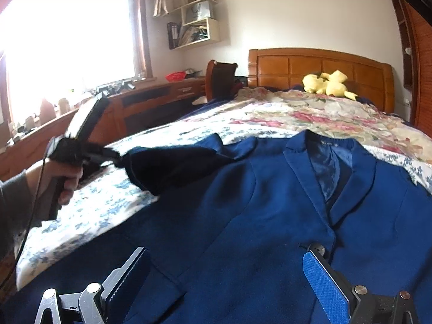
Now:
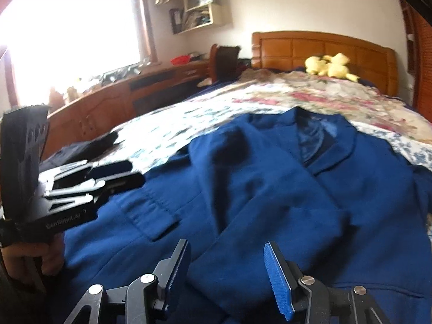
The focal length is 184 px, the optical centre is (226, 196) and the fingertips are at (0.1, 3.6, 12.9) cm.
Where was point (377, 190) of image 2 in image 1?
[405, 232]
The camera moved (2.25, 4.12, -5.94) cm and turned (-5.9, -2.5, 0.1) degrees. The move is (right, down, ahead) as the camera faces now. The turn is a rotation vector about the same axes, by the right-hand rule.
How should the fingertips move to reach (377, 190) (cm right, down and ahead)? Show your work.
Match in image 1: (405, 232)
Lens distortion: too large to triangulate
Depth by eye ~ 19.9 cm
Right of the camera ~ 21.7 cm
Down from the camera ~ -0.8 cm
From the fingertips = (right, down, depth) - fingertips = (21.7, -0.8, 19.9) - (0.1, 3.6, 12.9) = (21.6, -4.4, 7.0) cm
Is that point where the fingertips would close? no
